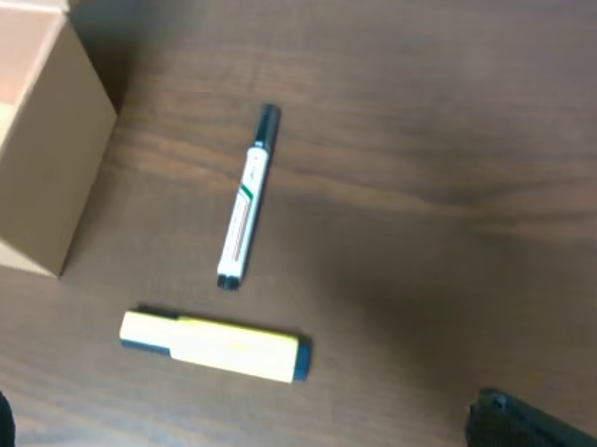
Is the yellow-and-black marker at (258, 352) located left or right of the gripper in the camera view?
Right

Determine whether a 8 centimeters forward translation of the gripper leaves the fingertips short of the point level with the yellow-and-black marker at (258, 352).
Yes

